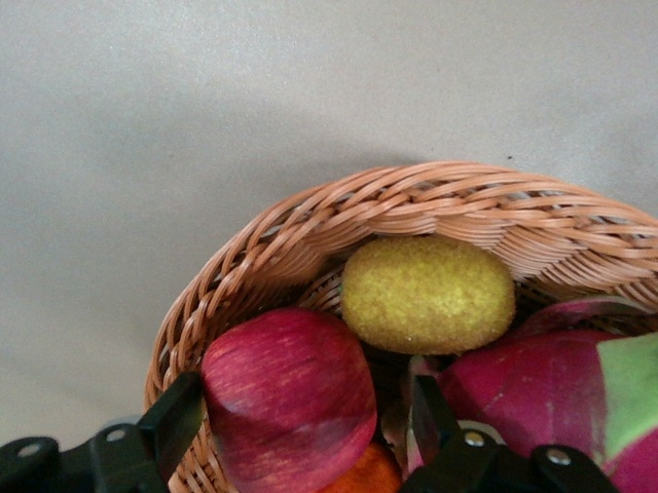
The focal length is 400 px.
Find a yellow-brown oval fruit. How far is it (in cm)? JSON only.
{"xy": [429, 295], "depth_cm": 13.9}
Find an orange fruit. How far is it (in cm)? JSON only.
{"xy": [361, 477], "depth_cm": 17.0}
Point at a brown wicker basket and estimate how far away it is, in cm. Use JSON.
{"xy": [433, 195], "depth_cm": 13.6}
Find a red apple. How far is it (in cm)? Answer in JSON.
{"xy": [289, 396], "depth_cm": 13.5}
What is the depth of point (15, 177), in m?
0.230
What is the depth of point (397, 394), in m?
0.196
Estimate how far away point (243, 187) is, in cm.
21.0
